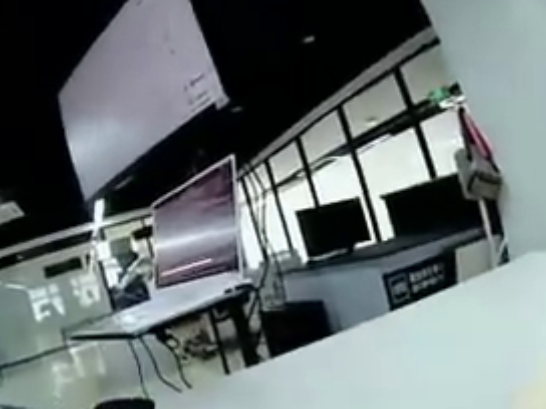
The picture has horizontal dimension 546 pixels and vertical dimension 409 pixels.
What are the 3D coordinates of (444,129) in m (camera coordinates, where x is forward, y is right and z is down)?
(3.630, 1.552, -0.749)

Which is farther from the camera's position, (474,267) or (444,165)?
(444,165)

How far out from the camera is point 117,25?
0.851m

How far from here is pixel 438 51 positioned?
347.3cm

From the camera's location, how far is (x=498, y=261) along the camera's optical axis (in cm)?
253.3

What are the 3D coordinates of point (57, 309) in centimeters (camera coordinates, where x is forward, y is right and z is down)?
(475.7, -273.1, 124.5)

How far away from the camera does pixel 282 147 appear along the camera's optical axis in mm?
5618

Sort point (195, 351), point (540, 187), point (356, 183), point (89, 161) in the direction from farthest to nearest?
1. point (356, 183)
2. point (195, 351)
3. point (540, 187)
4. point (89, 161)

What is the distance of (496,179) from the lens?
96.93 inches

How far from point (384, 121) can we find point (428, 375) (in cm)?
407.5

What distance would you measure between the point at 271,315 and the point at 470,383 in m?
2.479

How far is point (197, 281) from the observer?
2.818ft

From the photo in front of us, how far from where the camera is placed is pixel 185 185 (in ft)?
3.115

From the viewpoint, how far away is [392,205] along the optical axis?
13.291ft

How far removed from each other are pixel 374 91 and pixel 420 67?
2.166ft

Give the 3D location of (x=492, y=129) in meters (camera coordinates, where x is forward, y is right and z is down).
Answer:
(2.514, 1.434, -0.568)

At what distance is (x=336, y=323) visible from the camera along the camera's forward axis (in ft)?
8.525

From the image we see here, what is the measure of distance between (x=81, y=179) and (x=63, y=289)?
447.1 cm

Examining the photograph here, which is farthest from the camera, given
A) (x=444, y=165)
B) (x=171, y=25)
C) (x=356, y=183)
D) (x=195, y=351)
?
(x=356, y=183)

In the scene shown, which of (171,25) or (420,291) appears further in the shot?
(420,291)

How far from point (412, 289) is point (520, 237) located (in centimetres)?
87.1

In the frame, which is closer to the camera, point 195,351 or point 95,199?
point 95,199

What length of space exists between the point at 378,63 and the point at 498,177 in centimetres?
203.8
